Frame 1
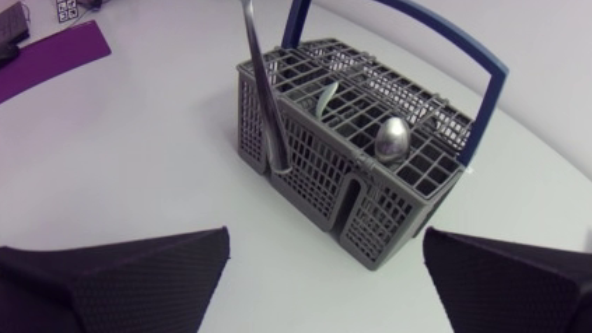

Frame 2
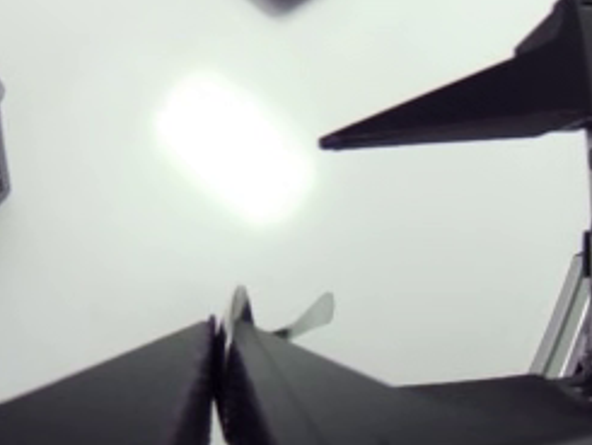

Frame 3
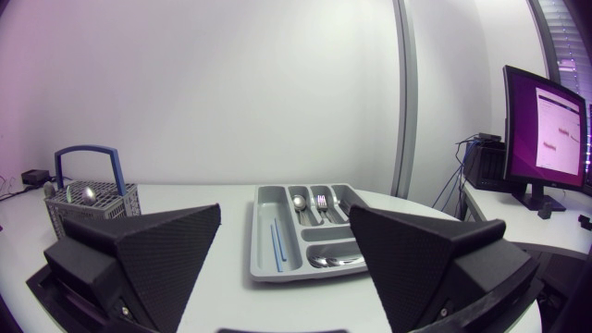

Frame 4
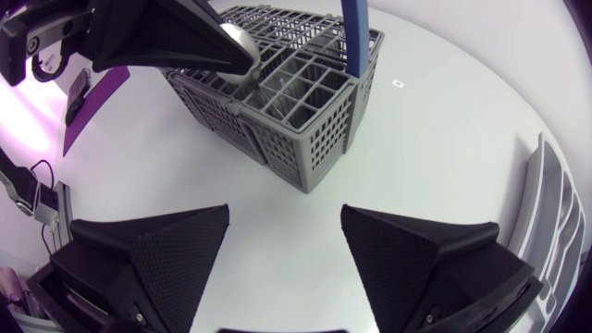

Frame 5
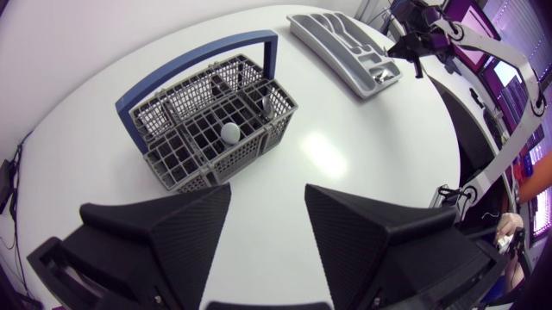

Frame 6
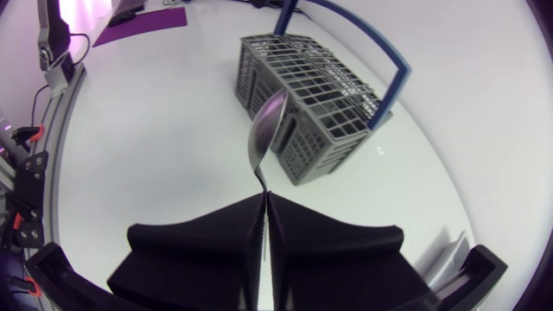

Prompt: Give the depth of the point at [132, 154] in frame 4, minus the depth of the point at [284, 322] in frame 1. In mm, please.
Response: 48 mm

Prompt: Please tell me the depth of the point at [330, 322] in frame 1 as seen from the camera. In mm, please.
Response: around 254 mm

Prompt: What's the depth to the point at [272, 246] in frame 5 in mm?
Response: around 298 mm

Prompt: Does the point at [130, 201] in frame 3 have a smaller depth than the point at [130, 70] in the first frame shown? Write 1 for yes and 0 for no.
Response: 1

